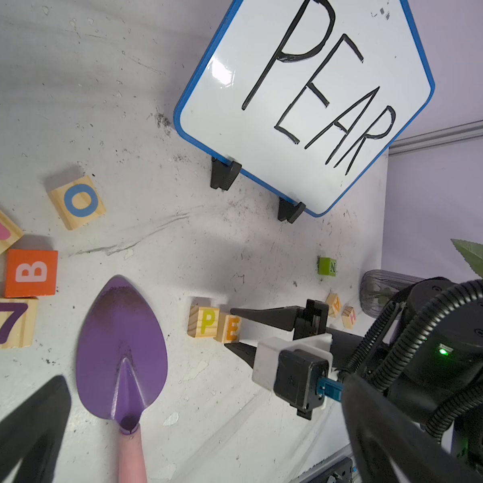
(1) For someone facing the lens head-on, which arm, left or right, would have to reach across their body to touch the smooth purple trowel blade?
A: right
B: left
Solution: B: left
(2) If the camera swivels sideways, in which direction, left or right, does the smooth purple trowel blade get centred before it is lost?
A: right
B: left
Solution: B: left
